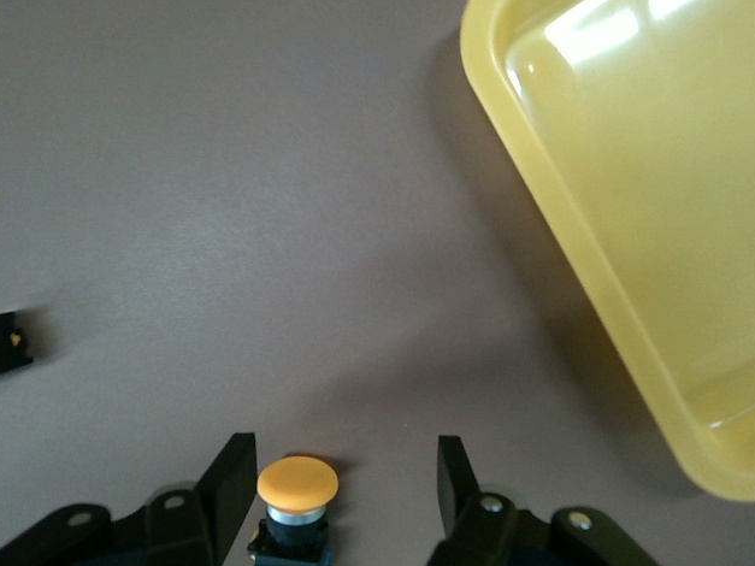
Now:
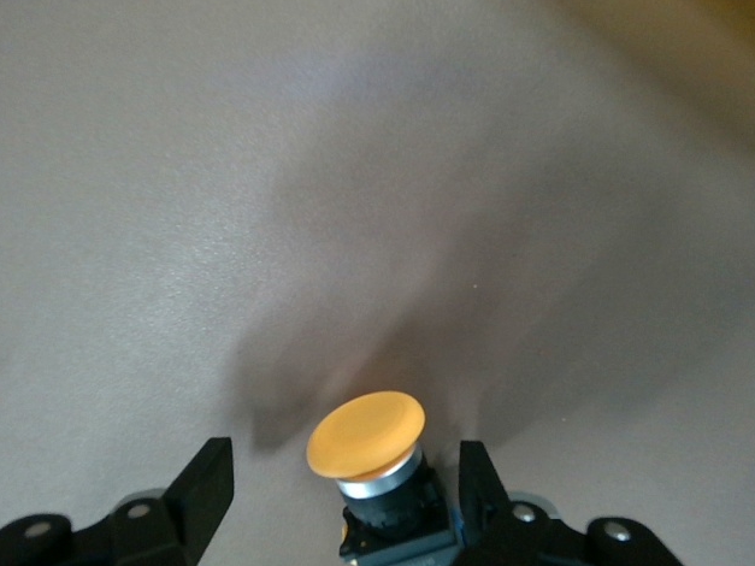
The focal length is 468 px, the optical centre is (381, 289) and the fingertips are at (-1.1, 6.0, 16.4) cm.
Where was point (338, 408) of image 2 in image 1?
[289, 458]
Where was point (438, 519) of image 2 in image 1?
[315, 555]
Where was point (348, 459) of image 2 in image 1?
[282, 495]
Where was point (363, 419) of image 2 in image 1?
[300, 475]
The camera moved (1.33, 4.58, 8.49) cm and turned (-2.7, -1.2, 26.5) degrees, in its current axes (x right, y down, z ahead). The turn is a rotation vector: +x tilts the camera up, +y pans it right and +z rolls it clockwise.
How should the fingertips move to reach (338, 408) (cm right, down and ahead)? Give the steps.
Same point in image 1: (289, 458)
Lens distortion: small
Without the rotation = (289, 458) rotated by (2.7, 1.2, -26.5) degrees = (379, 454)
Shift in y = 454 − 408 = 46 px
Pixels from centre = 454 − 289 = 165 px
Depth = (focal length × move down − pixels from centre × move ahead) ÷ shift = (468 × 4.58 − 165 × 8.49) ÷ 46 = (2143.44 − 1400.85) ÷ 46 = 742.59 ÷ 46 = 16.1 cm
Right of the camera = (x − centre x) × depth ÷ focal length = (338 − 381) × 16.1 ÷ 468 = -1.5 cm
Down from the camera = (y − centre y) × depth ÷ focal length = (408 − 289) × 16.1 ÷ 468 = 4.1 cm
From the fingertips = (right, down, depth) − fingertips = (-1.5, 4.1, 16.1) − (-1.1, 6.0, 16.4) = (-0.4, -1.9, -0.3) cm
Between the fingers? no
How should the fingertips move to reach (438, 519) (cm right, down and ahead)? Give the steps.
Same point in image 1: (315, 555)
Lens distortion: small
Without the rotation = (315, 555) rotated by (2.7, 1.2, -26.5) degrees = (444, 526)
Shift in y = 526 − 519 = 7 px, too small to triangulate
Depth ≈ 14.5 cm
Right of the camera = (x − centre x) × depth ÷ focal length = (438 − 381) × 14.5 ÷ 468 = 1.8 cm
Down from the camera = (y − centre y) × depth ÷ focal length = (519 − 289) × 14.5 ÷ 468 = 7.1 cm
From the fingertips = (right, down, depth) − fingertips = (1.8, 7.1, 14.5) − (-1.1, 6.0, 16.4) = (2.9, 1.1, -1.9) cm
Between the fingers? maybe
